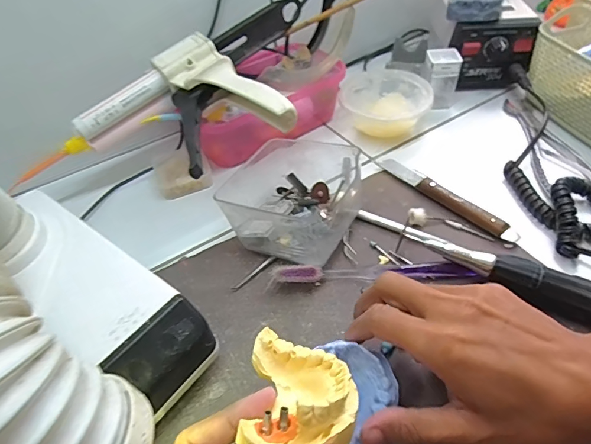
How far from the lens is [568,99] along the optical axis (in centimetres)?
43.7

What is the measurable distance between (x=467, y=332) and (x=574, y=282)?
134 mm

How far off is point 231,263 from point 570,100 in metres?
0.39

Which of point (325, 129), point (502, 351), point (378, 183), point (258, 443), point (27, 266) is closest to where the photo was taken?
point (258, 443)

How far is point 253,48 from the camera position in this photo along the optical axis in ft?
1.45

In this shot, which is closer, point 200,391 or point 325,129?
point 200,391

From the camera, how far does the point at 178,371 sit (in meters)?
0.25

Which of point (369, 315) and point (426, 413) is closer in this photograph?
point (426, 413)

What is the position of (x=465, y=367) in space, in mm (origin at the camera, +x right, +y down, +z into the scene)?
(87, 75, 211)

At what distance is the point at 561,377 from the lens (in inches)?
8.03

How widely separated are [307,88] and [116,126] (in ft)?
0.67

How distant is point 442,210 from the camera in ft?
1.25

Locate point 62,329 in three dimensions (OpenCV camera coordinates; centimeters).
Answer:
(-13.5, 6.2, 23.7)

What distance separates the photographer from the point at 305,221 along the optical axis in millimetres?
358

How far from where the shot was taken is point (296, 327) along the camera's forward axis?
31.2 cm

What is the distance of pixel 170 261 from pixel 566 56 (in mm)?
446

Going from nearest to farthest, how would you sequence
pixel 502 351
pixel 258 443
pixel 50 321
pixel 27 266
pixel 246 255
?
pixel 258 443, pixel 502 351, pixel 50 321, pixel 27 266, pixel 246 255

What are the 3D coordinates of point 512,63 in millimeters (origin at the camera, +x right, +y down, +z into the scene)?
(262, -191, 494)

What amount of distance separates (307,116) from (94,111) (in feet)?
0.73

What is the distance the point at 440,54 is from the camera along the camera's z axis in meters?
0.49

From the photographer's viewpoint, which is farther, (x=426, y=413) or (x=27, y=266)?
(x=27, y=266)

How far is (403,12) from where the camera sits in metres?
0.67

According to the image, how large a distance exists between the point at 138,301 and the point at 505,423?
218 millimetres
